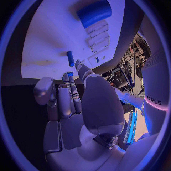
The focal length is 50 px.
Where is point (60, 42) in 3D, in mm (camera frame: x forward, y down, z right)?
(100, -91, -62)

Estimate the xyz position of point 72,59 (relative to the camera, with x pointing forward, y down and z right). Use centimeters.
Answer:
(12.6, -5.9, -3.2)

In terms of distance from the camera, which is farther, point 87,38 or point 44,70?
point 44,70

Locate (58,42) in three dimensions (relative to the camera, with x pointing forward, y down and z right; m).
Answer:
(0.097, -0.090, -0.066)

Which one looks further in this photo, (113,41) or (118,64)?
(118,64)

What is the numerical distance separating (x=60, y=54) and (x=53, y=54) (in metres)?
0.024

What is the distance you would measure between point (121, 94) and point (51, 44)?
563 mm

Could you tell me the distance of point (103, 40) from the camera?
0.389ft

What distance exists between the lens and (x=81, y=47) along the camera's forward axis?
14.5 cm

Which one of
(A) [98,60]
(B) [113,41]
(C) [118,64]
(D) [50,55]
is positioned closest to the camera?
(D) [50,55]

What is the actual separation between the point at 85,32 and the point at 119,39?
16.9 cm

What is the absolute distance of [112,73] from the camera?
1.278 meters

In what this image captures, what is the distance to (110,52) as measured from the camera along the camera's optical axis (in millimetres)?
225

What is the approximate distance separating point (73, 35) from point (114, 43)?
0.592 feet

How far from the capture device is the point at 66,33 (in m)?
0.084

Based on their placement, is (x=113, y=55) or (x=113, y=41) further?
(x=113, y=55)

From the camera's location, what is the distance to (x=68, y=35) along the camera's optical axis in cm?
9.3

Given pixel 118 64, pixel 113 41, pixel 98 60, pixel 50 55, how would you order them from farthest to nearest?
pixel 118 64 > pixel 98 60 > pixel 113 41 > pixel 50 55

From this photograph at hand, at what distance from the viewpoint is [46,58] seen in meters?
0.116

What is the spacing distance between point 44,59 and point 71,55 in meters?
0.091

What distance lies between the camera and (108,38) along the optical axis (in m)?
0.113

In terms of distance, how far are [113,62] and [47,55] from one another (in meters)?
0.511

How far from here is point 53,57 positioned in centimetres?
13.1
